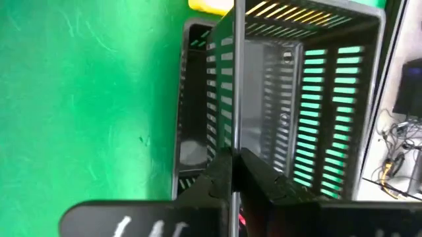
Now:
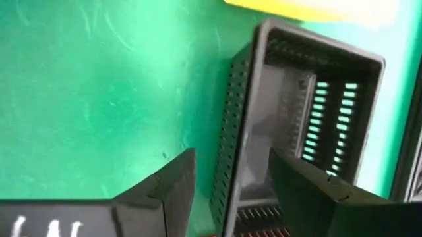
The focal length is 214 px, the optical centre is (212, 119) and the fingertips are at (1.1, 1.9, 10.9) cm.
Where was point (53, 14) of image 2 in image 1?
[41, 21]
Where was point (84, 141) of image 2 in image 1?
[71, 127]
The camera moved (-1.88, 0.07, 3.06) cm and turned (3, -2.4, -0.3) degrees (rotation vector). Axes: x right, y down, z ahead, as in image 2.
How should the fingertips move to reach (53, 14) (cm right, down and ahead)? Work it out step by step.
Match in image 1: (41, 21)
Lens distortion: small
Corrected for the turn = (41, 21) rotated by (-3, 2.4, 0.3) degrees = (59, 36)
Parallax in y = 36 - 14 = 22 px
Pixels from centre = 36 - 119 = -83 px
Depth = (focal length · move down - pixels from centre · move ahead) / parallax = (214 · 0.07 - (-83) · 3.06) / 22 = (14.98 - (-253.98)) / 22 = 268.96 / 22 = 12.2 cm
Right of the camera ≈ -9.2 cm
Down from the camera ≈ -6.1 cm
From the fingertips = (right, down, depth) - fingertips = (-9.2, -6.1, 12.2) - (1.1, 1.9, 10.9) = (-10.3, -8.0, 1.3) cm
Between the fingers? no
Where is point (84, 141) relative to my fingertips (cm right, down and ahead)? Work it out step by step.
Match in image 1: (71, 127)
Lens distortion: small
Corrected for the turn = (71, 127) rotated by (-3, 2.4, 0.3) degrees = (83, 137)
Parallax in y = 137 - 141 = -4 px, too small to triangulate
Depth ≈ 13.9 cm
Right of the camera = (x - centre x) · depth / focal length = (84 - 212) · 13.9 / 214 = -8.3 cm
Down from the camera = (y - centre y) · depth / focal length = (141 - 119) · 13.9 / 214 = 1.4 cm
From the fingertips = (right, down, depth) - fingertips = (-8.3, 1.4, 13.9) - (1.1, 1.9, 10.9) = (-9.4, -0.5, 3.0) cm
Between the fingers? no
